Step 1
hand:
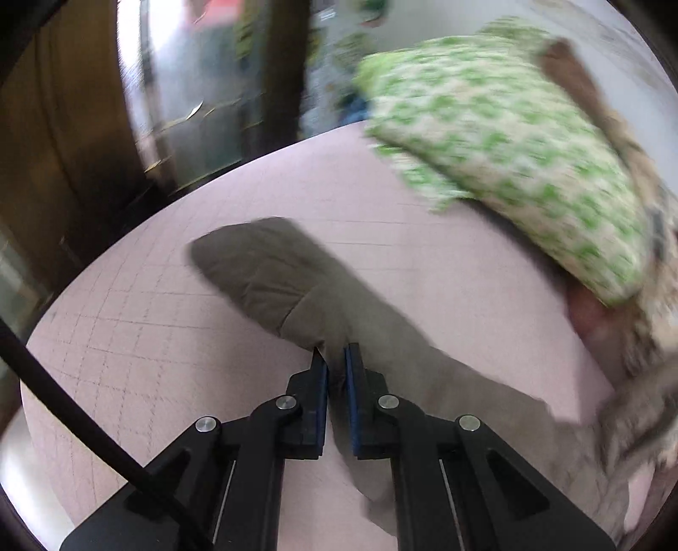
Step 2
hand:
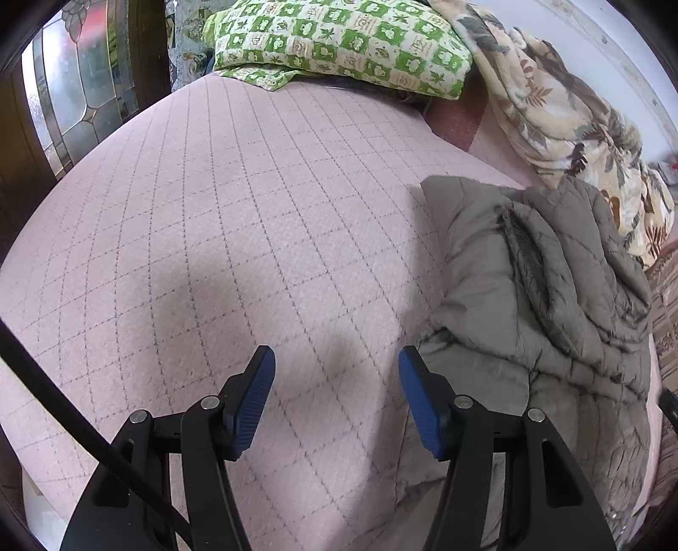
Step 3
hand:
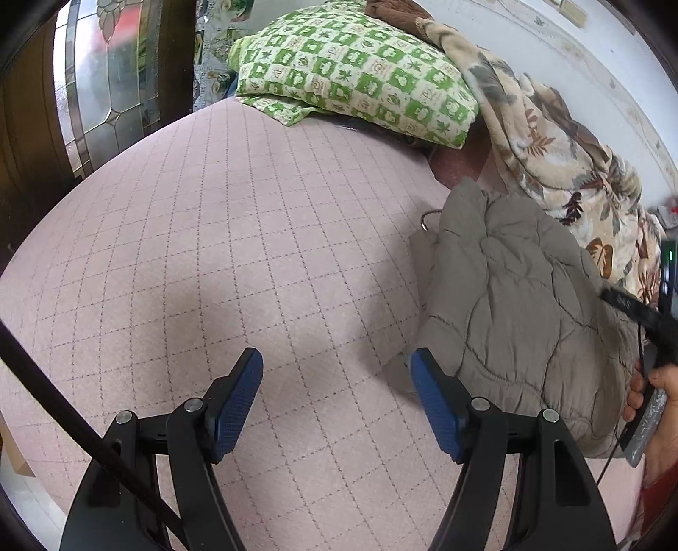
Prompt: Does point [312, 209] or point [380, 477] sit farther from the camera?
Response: Point [312, 209]

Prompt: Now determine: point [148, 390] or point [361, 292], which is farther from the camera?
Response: Point [361, 292]

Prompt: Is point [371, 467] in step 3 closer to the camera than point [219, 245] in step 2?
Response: Yes

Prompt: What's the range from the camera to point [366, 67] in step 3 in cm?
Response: 33.0 centimeters

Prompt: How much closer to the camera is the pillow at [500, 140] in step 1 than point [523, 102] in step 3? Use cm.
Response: 9.9 centimeters

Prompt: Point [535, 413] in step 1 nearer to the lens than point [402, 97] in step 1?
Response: Yes

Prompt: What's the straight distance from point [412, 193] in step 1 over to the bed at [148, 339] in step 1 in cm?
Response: 35.1 centimeters

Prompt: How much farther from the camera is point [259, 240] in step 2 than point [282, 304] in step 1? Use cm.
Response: 6.1 centimeters

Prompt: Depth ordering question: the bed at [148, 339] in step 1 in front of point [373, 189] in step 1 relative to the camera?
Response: Yes

